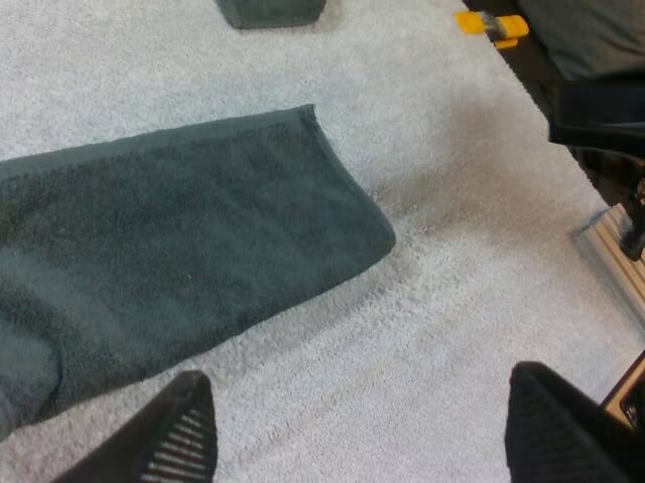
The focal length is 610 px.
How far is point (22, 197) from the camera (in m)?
0.337
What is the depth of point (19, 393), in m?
0.296
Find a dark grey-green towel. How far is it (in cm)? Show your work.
Pixel: (151, 246)
Endpoints: (114, 142), (203, 350)
Apparent span = sqrt((203 - 114)^2 + (350 - 142)^2) = 226 px
Real span ≈ 14.1 cm
Depth = focal length * real span / apparent span = 610 * 14.1 / 226 = 38.1 cm
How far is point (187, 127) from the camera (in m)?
0.413
